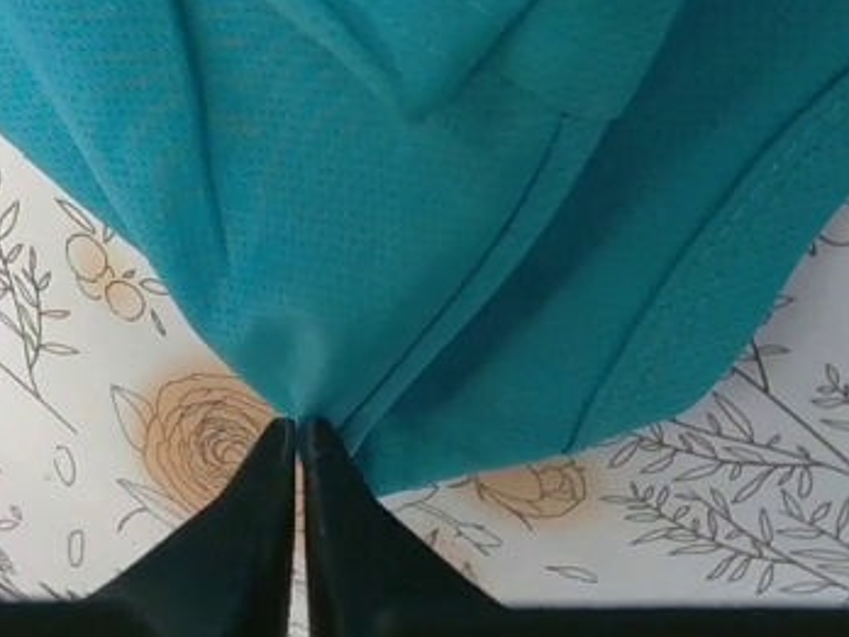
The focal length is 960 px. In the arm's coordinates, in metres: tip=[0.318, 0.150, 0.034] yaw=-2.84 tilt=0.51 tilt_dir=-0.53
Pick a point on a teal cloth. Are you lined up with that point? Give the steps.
Teal cloth: at (330, 13)
Spot straight below the gripper: (344, 367)
Error right in the image ≈ 0.006 m
Error up in the image ≈ 0.065 m
Image right, in the arm's axes = (cos(yaw), sin(yaw)) = (cos(-2.84), sin(-2.84)) = (-0.955, -0.297)
Image up, in the arm's axes = (-sin(yaw), cos(yaw)) = (0.297, -0.955)
Move = error right · image right + error up · image up = 0.006 · (-0.955, -0.297) + 0.065 · (0.297, -0.955) = (0.014, -0.064) m
Target = tip + move = (0.318, 0.150) + (0.014, -0.064) = (0.332, 0.086) m
Length of the move = √(0.014² + (-0.064)²) = 0.066 m
Lined up (within 0.02 m)? 0.066 ≥ 0.02, so no
